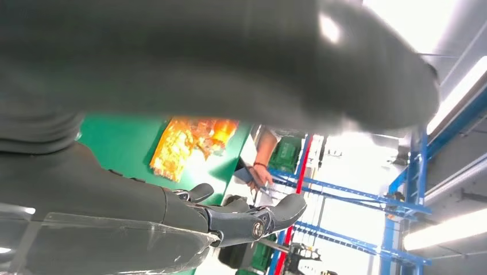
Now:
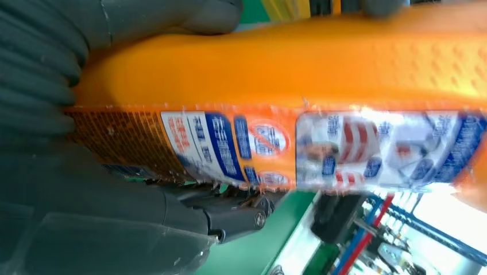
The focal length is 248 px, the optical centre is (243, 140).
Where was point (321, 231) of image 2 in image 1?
[227, 258]
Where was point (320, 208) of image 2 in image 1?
hidden
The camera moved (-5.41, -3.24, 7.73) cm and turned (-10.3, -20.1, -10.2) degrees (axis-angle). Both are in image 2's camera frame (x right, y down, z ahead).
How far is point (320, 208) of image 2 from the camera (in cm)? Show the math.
Match in image 1: hidden, so can't triangulate
Estimated depth ≈ 72.6 cm
